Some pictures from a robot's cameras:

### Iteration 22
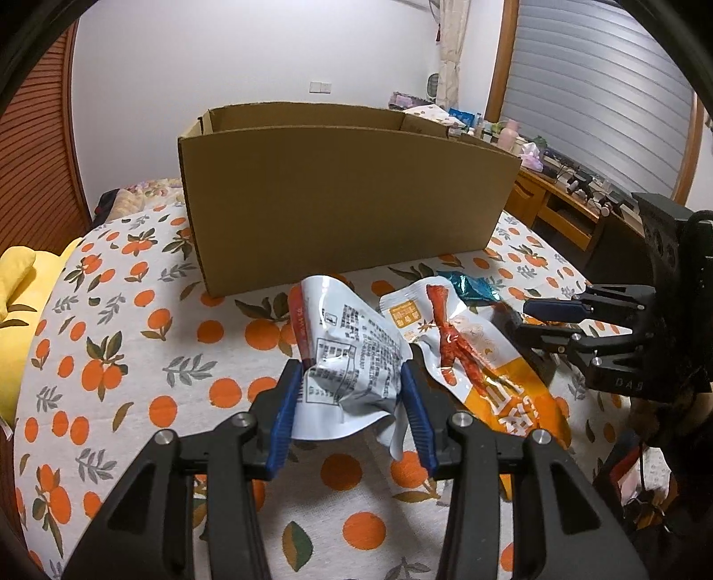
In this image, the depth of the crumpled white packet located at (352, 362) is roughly 99 mm.

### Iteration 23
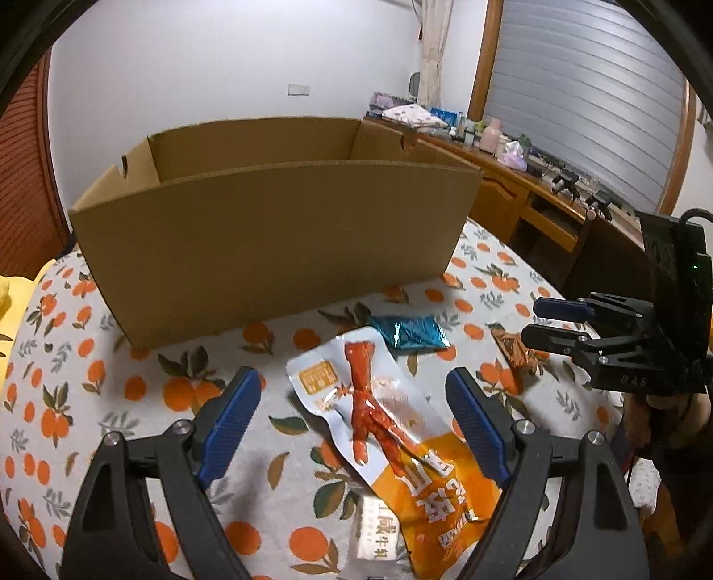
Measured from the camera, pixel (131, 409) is 127 mm away.
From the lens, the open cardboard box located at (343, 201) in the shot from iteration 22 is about 185 mm away.
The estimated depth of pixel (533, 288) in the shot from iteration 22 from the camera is 267 mm.
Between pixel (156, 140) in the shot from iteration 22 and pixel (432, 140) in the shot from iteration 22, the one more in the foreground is pixel (432, 140) in the shot from iteration 22.
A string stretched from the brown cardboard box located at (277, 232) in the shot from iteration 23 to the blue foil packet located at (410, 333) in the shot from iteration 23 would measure 124 mm.
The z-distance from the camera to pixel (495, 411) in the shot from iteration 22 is 141 mm.
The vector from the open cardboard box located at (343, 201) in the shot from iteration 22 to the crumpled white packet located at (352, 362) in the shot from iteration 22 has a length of 123 mm.
